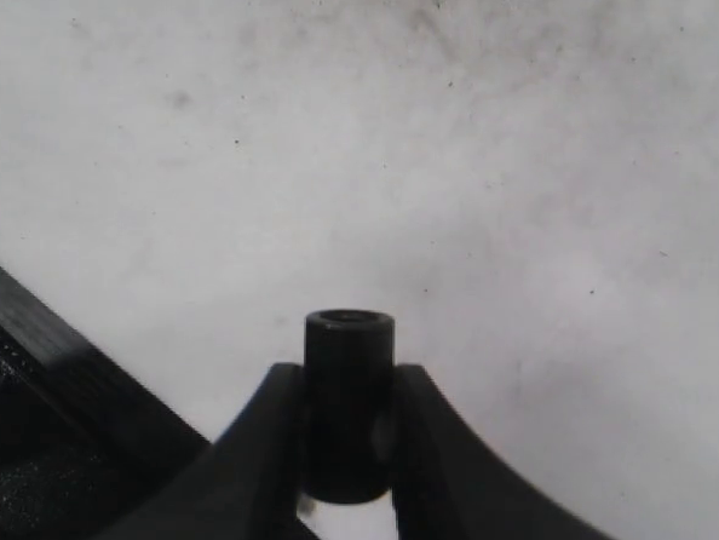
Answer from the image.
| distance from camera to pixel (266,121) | 0.291 meters |
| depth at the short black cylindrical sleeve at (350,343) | 0.109 meters |
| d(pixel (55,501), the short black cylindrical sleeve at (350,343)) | 0.263 meters |
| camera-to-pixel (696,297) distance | 0.305 meters |
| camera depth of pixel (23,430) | 0.296 meters |
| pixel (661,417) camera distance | 0.309 meters |
